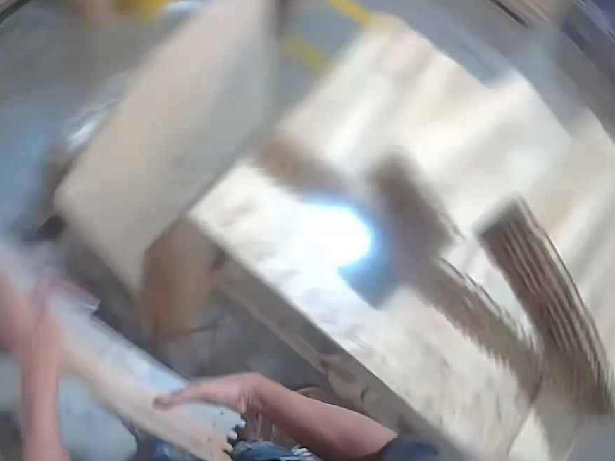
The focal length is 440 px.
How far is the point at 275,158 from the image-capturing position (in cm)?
72.5

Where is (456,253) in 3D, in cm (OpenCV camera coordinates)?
(26.5, 4.5, 73.3)

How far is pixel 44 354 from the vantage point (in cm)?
41.3

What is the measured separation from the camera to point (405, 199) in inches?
28.54

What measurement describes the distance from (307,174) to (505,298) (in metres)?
0.43

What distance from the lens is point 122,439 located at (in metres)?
1.20

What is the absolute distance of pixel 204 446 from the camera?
533 mm

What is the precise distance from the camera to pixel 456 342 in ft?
2.51

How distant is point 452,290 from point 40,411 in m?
0.66

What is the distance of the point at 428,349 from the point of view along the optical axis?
0.74 meters

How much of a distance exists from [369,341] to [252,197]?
12.50 inches

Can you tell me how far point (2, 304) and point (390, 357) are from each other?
1.997 feet

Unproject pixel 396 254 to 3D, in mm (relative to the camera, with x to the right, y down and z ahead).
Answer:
(154, 42, 738)

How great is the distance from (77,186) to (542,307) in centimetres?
81.6

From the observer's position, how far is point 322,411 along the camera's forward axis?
516 millimetres

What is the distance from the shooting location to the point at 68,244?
2.077 feet

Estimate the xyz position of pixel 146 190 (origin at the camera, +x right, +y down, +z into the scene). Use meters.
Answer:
(-0.255, -0.063, 0.655)
